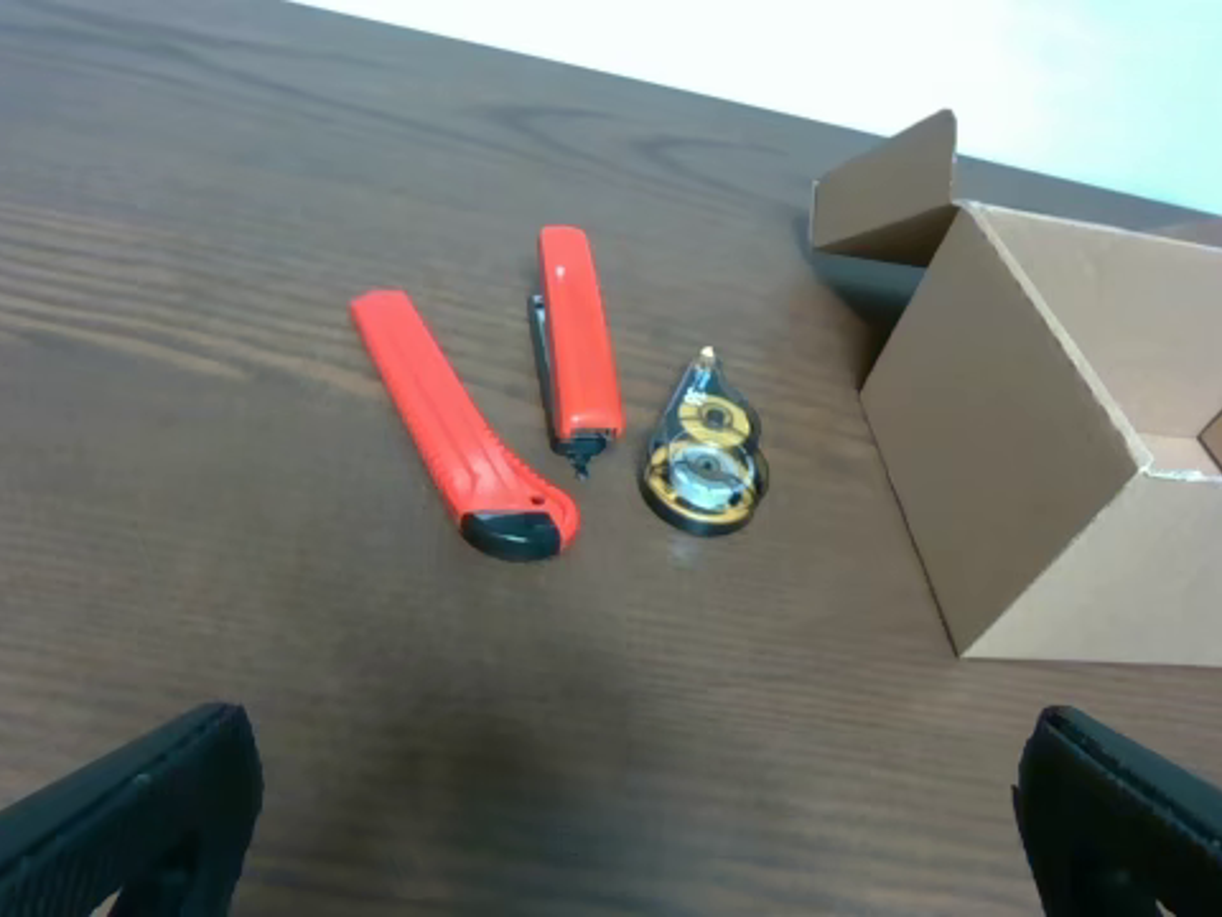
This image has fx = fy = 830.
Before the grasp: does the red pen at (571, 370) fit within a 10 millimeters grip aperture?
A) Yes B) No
B)
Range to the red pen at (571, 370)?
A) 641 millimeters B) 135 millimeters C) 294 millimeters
C)
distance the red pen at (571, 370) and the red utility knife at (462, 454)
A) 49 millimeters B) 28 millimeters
A)
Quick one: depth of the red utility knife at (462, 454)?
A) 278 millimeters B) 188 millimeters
A)
